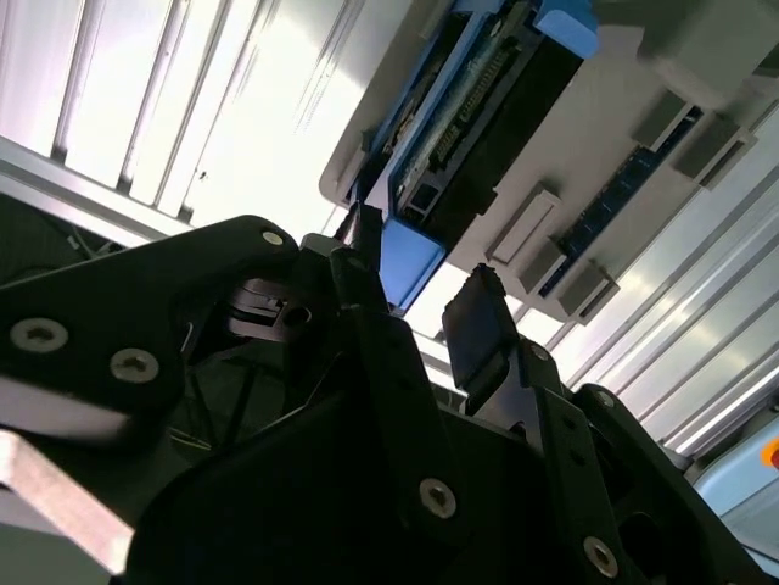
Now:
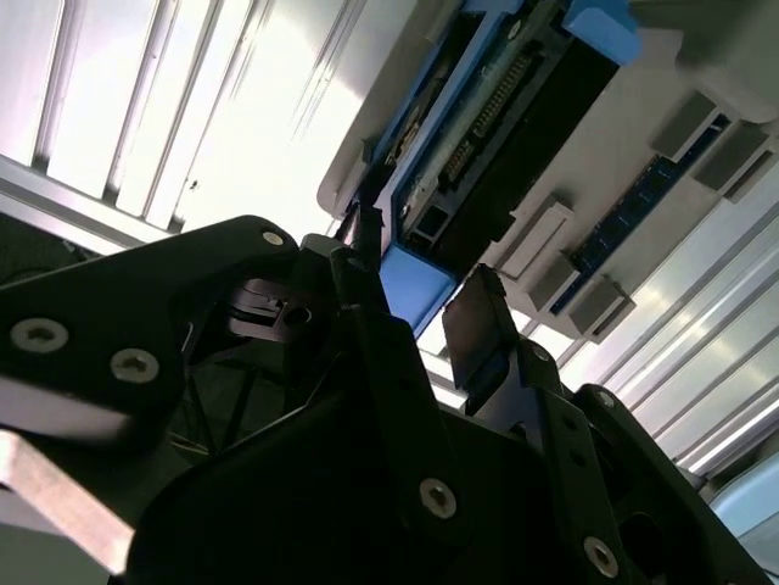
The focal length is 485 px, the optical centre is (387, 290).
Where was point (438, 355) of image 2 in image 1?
[434, 338]
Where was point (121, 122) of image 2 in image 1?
[135, 115]
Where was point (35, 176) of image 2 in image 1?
[54, 166]
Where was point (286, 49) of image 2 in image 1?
[290, 46]
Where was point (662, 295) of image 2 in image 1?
[646, 280]
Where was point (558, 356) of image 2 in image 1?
[549, 341]
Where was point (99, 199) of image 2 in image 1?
[113, 188]
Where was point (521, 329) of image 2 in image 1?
[515, 318]
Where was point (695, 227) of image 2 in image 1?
[676, 214]
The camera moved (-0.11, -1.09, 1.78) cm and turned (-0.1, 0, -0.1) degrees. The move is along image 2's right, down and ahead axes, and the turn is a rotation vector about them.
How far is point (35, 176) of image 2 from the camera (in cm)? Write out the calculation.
Match in image 1: (54, 166)
Lens distortion: small
Corrected for the turn = (54, 166) rotated by (0.1, 0, 0.1) degrees = (54, 165)
Disparity in x = 54 − 35 = 19 px
Pixels from centre = 54 − 387 = -333 px
Depth = (focal length × move right − pixels from centre × move ahead) ÷ disparity = (485 × (-0.11) − (-333) × 1.78) ÷ 19 = (-53.35 − (-592.74)) ÷ 19 = 539.39 ÷ 19 = 28.4 cm
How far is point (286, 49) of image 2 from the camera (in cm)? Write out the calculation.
Match in image 1: (290, 46)
Lens distortion: small
Corrected for the turn = (290, 46) rotated by (0.1, 0, 0.1) degrees = (290, 45)
Disparity in x = 290 − 286 = 4 px, too small to triangulate
Estimated depth ≈ 24.9 cm
